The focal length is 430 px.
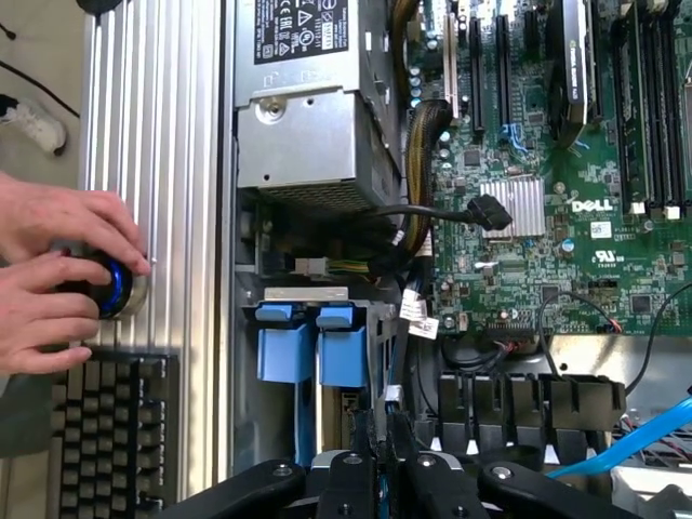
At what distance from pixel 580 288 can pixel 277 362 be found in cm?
22.7

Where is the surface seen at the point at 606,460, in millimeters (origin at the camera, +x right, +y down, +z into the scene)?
(117, 88, 189)

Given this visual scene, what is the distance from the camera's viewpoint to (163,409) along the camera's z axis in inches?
15.31

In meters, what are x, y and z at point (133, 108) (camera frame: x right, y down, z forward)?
(-0.227, -0.167, 0.453)

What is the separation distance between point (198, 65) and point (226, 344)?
34.8 cm

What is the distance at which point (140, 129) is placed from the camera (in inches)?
17.66

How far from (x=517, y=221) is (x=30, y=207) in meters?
0.41

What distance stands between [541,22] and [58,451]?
563 millimetres

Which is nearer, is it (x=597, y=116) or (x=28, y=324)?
(x=597, y=116)

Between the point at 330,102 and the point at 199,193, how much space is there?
0.837 feet

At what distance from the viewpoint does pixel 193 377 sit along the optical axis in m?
0.41

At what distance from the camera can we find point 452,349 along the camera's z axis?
0.33 metres

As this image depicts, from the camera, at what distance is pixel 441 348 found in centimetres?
32.7

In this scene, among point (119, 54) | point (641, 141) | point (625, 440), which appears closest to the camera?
point (625, 440)

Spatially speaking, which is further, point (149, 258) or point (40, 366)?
point (149, 258)

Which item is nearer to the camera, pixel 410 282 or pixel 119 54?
pixel 410 282

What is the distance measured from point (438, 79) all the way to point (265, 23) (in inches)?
6.74

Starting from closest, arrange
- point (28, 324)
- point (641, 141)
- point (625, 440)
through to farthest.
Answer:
point (625, 440), point (641, 141), point (28, 324)

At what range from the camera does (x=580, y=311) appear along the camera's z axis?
30.6 cm

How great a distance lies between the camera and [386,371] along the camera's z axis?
0.831 ft

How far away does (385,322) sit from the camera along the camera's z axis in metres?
0.25

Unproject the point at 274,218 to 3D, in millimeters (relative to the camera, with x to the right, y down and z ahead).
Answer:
(-41, -26, 247)

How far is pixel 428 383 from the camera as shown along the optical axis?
1.113ft
